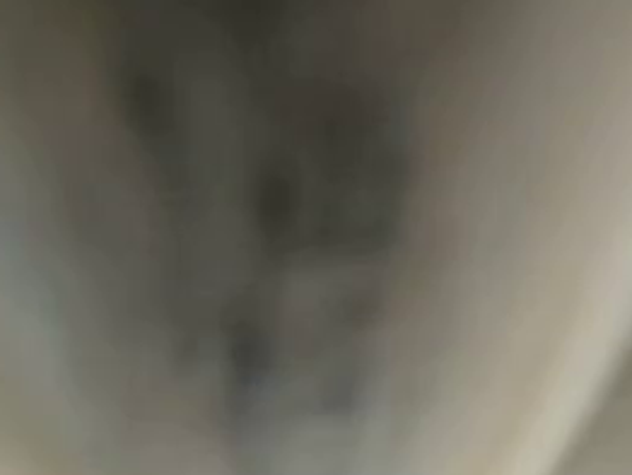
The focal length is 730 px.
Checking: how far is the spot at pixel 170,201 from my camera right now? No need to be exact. roughly 0.04 meters
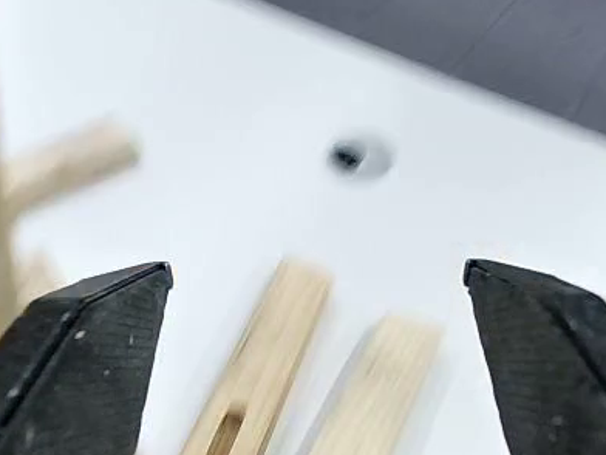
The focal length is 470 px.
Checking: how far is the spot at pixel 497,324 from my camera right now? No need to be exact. roughly 0.09 meters
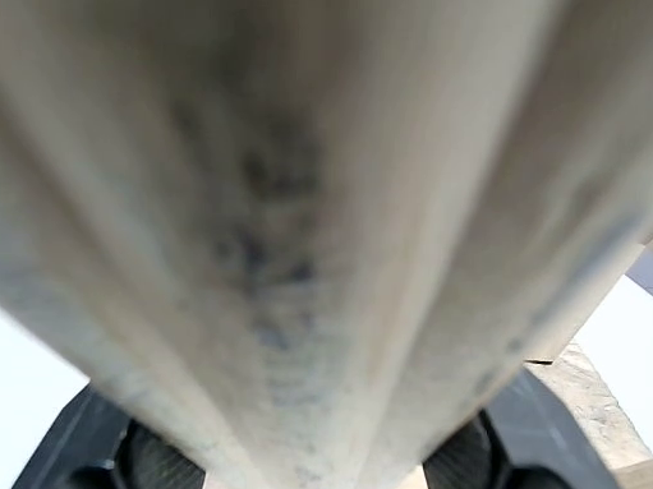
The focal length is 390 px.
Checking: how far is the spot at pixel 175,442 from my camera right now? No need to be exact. roughly 0.06 meters
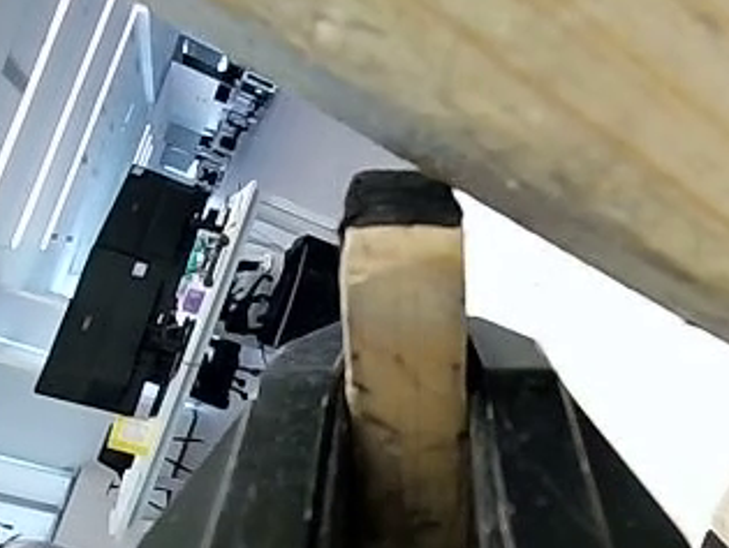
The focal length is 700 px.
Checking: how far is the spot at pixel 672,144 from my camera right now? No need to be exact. roughly 0.06 meters
